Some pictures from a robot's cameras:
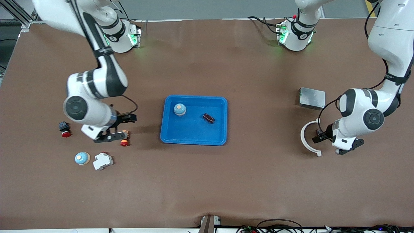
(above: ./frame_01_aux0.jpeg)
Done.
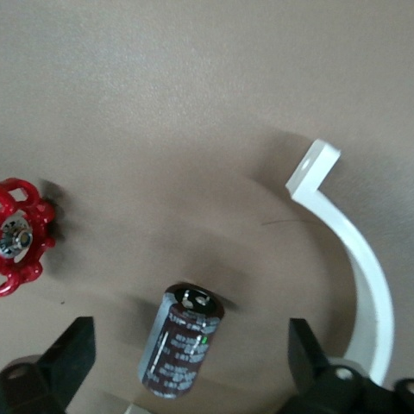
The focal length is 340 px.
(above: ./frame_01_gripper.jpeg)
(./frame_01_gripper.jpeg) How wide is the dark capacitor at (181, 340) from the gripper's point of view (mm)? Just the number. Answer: 29
